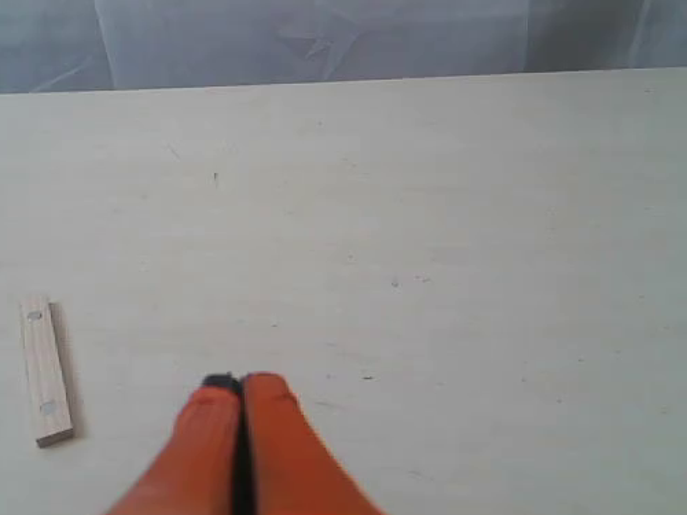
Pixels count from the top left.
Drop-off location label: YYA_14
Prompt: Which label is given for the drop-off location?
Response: YYA_14

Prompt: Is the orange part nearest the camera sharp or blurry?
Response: Blurry

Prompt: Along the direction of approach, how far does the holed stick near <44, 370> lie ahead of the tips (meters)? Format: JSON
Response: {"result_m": 0.23}

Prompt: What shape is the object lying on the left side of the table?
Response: A long, narrow rectangular bar

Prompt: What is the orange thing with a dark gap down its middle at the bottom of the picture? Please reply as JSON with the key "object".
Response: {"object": "gripper fingers"}

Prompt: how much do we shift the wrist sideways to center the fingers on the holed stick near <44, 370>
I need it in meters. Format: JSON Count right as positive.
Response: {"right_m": -0.11}

